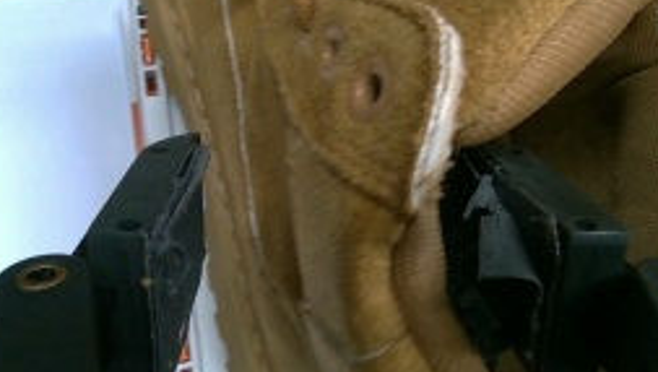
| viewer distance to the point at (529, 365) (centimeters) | 8.2 |
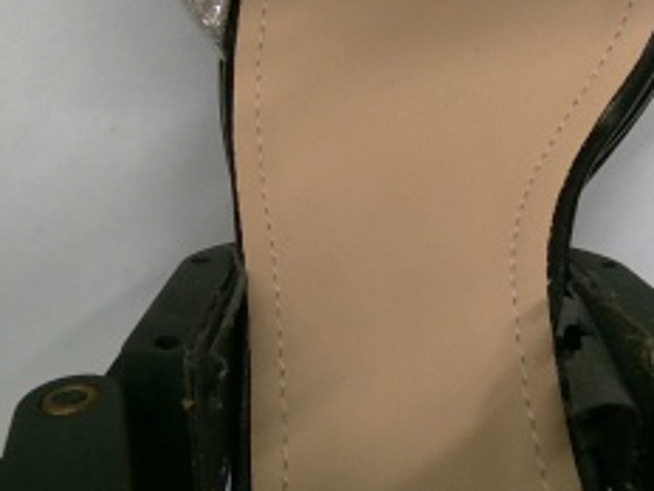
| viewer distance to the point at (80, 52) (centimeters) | 14.9 |
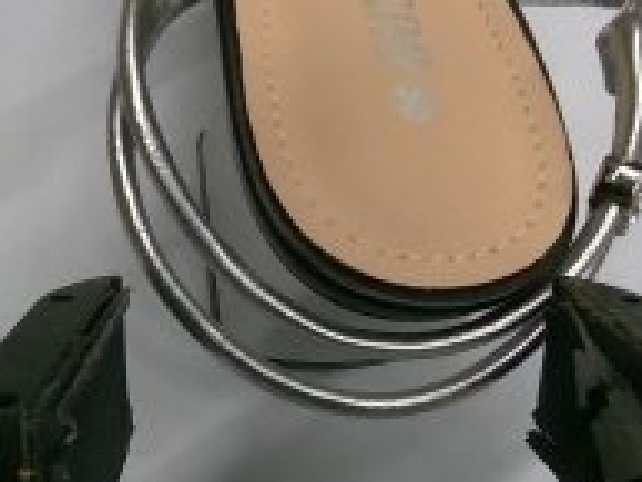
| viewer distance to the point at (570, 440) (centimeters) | 9.2 |
